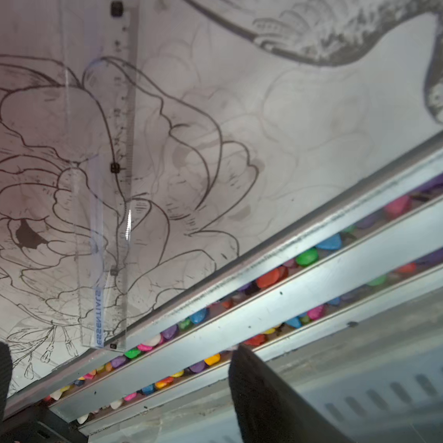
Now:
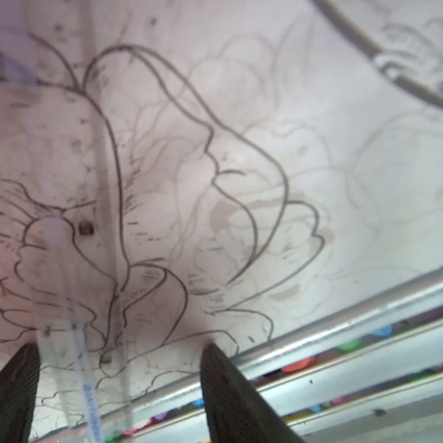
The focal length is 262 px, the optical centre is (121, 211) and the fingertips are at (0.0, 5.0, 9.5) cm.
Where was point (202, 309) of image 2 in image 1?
[182, 232]
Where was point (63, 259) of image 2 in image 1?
[82, 198]
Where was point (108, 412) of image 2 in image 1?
[127, 327]
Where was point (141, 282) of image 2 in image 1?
[135, 212]
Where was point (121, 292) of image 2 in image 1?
[123, 222]
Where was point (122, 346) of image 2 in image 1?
[129, 266]
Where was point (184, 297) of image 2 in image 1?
[166, 223]
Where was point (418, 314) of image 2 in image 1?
[353, 224]
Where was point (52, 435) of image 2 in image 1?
[88, 352]
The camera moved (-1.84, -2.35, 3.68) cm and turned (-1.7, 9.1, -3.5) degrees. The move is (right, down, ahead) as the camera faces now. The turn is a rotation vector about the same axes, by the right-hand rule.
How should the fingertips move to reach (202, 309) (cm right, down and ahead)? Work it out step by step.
Match in image 1: (182, 232)
Lens distortion: small
Without the rotation = (182, 232) rotated by (1.7, -9.1, 3.5) degrees = (138, 226)
Parallax in y = 226 - 309 = -83 px
Pixels from centre = 226 - 211 = 15 px
Depth = (focal length * move down - pixels from centre * move ahead) / parallax = (262 * (-2.35) - 15 * 3.68) / (-83) = (-615.7 - 55.2) / (-83) = -670.9 / (-83) = 8.1 cm
Right of the camera ≈ 2.5 cm
Down from the camera ≈ 2.8 cm
From the fingertips = (right, down, depth) - fingertips = (2.5, 2.8, 8.1) - (0.0, 5.0, 9.5) = (2.5, -2.2, -1.4) cm
Between the fingers? no
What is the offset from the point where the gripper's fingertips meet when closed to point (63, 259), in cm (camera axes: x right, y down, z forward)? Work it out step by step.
Match in image 1: (82, 198)
Lens distortion: small
Without the rotation = (82, 198) rotated by (1.7, -9.1, 3.5) degrees = (39, 186)
Parallax in y = 186 - 259 = -73 px
Pixels from centre = 186 - 211 = -25 px
Depth = (focal length * move down - pixels from centre * move ahead) / parallax = (262 * (-2.35) - (-25) * 3.68) / (-73) = (-615.7 - (-92)) / (-73) = -523.7 / (-73) = 7.2 cm
Right of the camera = (x - centre x) * depth / focal length = (63 - 121) * 7.2 / 262 = -1.6 cm
Down from the camera = (y - centre y) * depth / focal length = (259 - 211) * 7.2 / 262 = 1.3 cm
From the fingertips = (right, down, depth) - fingertips = (-1.6, 1.3, 7.2) - (0.0, 5.0, 9.5) = (-1.6, -3.7, -2.3) cm
Between the fingers? no
